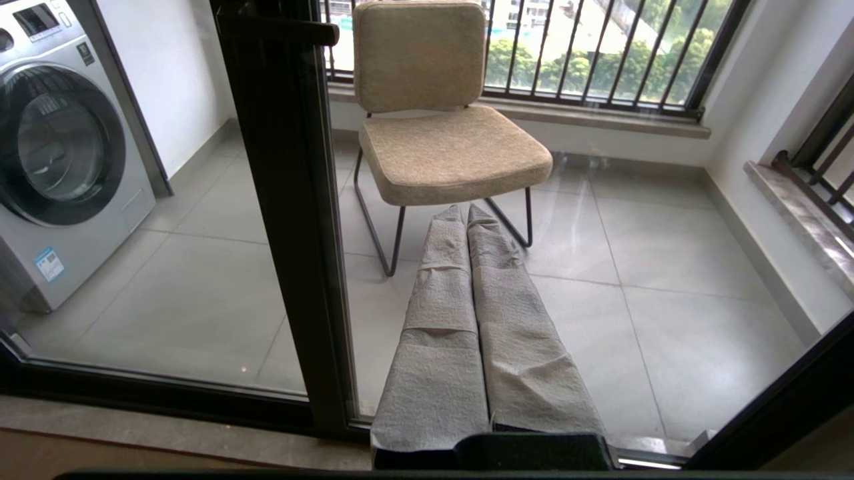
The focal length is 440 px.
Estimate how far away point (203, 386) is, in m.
1.150
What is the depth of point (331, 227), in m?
0.648
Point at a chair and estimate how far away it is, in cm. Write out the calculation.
Pixel: (438, 126)
Opposite edges: (359, 137), (532, 136)
Apparent size = sqrt((532 - 359)^2 + (137 - 136)^2) = 173 px
Actual size ≈ 65.4 cm
Depth = focal length * actual size / apparent size = 440 * 65.4 / 173 = 166.3 cm
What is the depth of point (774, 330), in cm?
154.1
